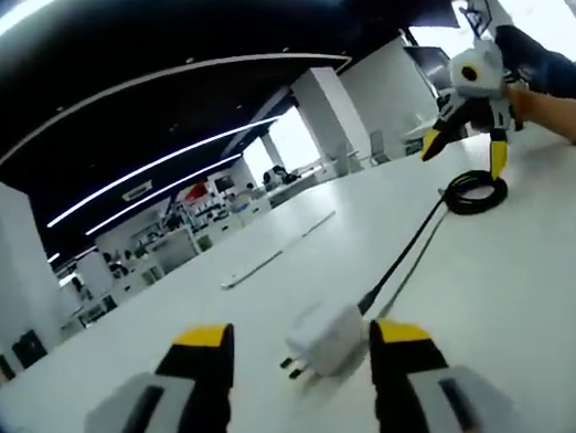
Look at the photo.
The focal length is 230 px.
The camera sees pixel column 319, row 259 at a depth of 326 mm.
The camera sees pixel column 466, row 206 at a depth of 214 mm.
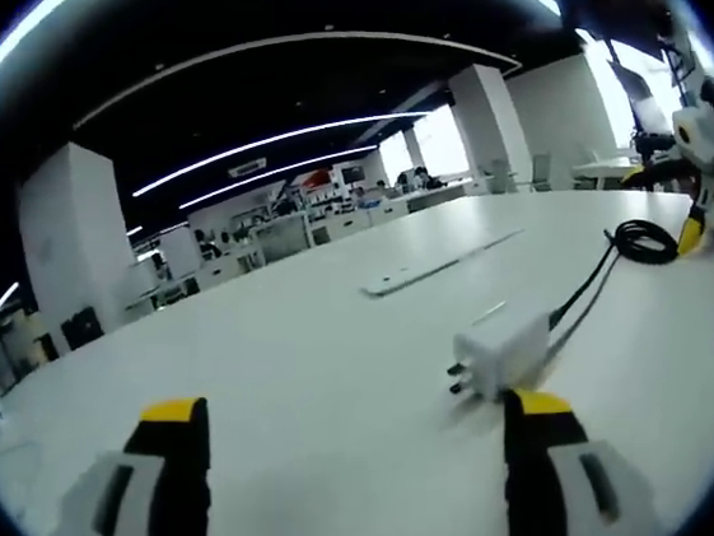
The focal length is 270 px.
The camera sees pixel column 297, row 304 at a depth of 365 mm.
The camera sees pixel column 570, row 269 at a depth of 208 mm.
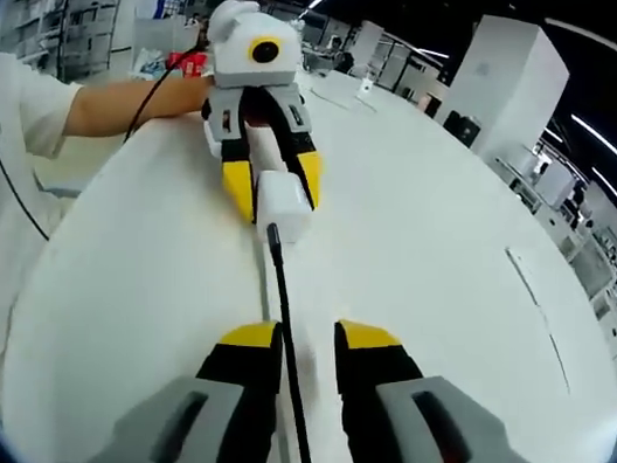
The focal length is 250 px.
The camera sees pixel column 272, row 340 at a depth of 90 mm.
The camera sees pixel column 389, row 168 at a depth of 373 mm.
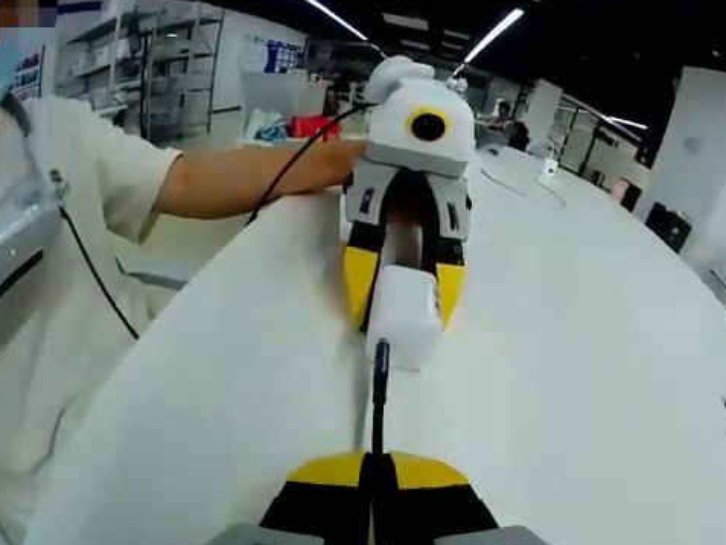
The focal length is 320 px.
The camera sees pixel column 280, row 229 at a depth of 281 mm.
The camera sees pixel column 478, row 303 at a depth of 237 mm.
